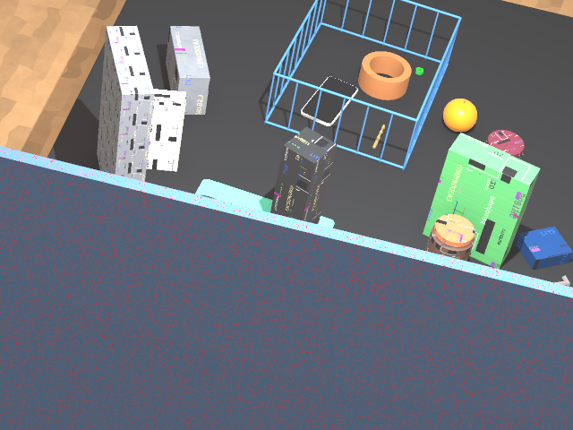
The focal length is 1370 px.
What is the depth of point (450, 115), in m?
2.860
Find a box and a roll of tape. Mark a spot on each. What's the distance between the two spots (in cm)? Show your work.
Box: at (303, 176), depth: about 248.2 cm
Roll of tape: at (381, 83), depth: about 291.0 cm
Gap in the image plane: about 27.0 cm
Depth gap = 291.0 - 248.2 = 42.8 cm
Straight-line distance = sqrt(gap in the image plane^2 + depth gap^2) = sqrt(27.0^2 + 42.8^2) = 50.6 cm
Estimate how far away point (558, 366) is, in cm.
192.9
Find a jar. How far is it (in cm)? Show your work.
Location: (451, 236)
Opposite edges: (432, 230), (473, 241)
Span in pixels = sqrt((473 - 432)^2 + (241 - 230)^2) = 42 px
Real span: about 7.9 cm
Depth = focal length * real span / span in pixels = 1370 * 7.9 / 42 = 257.7 cm
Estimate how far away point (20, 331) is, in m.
2.103
